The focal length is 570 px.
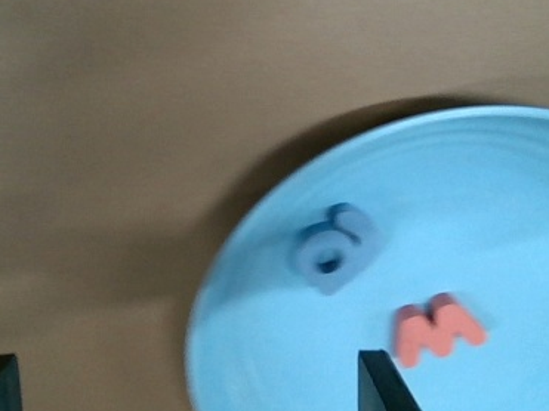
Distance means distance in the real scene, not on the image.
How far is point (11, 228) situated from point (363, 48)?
0.474 feet

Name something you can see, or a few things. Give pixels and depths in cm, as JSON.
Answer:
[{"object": "blue letter", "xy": [332, 247], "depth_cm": 21.5}, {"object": "red letter", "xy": [435, 328], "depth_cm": 23.2}]

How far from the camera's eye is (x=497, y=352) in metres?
0.246

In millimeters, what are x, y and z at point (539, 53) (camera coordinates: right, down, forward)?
(89, -52, 196)

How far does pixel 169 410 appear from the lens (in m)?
0.254

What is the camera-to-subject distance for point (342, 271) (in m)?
0.219

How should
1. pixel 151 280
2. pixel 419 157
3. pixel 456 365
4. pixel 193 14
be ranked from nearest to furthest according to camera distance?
1. pixel 193 14
2. pixel 419 157
3. pixel 151 280
4. pixel 456 365

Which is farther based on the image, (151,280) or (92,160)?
(151,280)

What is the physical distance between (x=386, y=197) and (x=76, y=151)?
11.3cm

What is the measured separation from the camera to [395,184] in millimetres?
208

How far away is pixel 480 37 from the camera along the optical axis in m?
0.192

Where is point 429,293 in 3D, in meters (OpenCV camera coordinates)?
(0.060, 0.034, 0.231)

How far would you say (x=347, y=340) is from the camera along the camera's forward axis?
0.781ft

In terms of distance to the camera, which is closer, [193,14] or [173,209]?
[193,14]

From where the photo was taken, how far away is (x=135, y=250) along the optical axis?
0.218 meters

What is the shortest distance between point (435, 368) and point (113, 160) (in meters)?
0.156

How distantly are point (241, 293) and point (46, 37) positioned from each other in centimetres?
11.5

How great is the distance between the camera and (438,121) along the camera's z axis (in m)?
0.181
